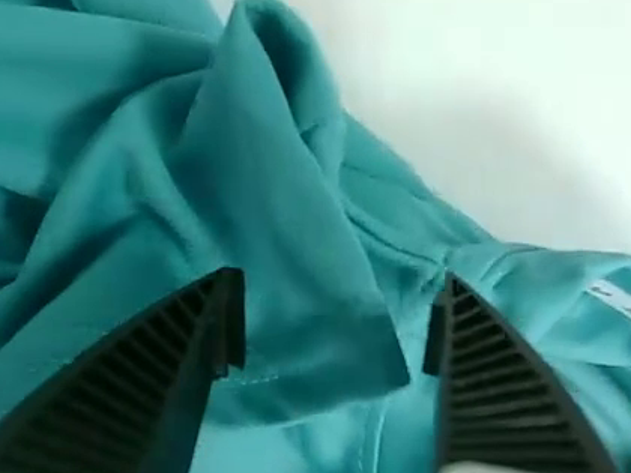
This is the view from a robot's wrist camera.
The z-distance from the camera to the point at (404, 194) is 0.172 m.
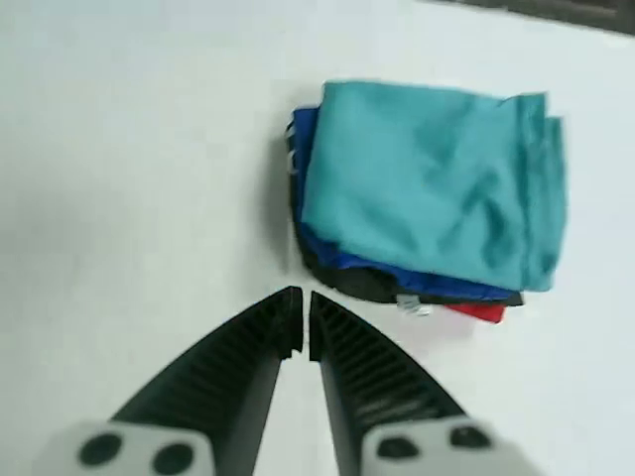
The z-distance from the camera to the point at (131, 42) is 0.380 m.
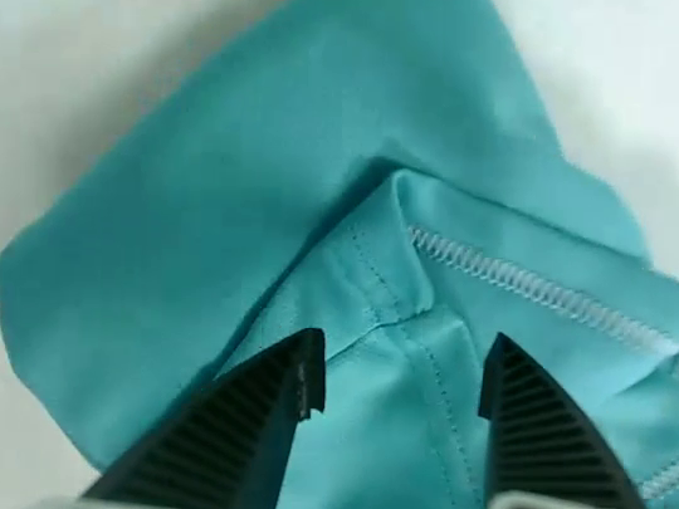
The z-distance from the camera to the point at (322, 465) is 0.154 m.
